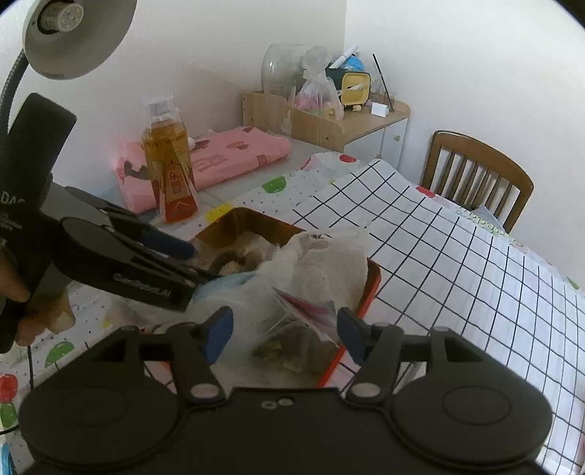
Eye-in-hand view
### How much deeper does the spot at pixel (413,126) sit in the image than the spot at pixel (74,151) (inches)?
21.6

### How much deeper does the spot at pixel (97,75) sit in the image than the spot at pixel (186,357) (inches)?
12.2

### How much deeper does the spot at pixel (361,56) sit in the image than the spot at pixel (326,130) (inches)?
12.6

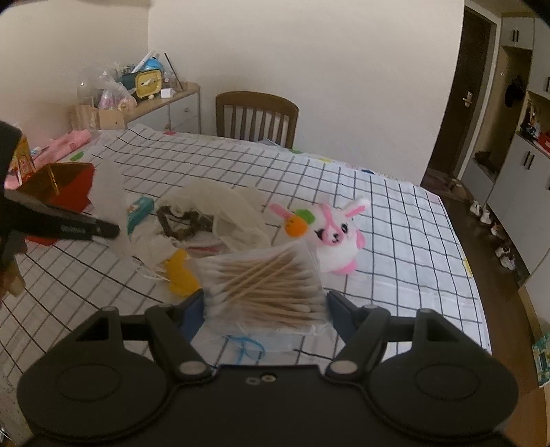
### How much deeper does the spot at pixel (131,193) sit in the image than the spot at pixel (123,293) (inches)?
6.5

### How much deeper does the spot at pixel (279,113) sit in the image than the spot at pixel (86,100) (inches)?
16.2

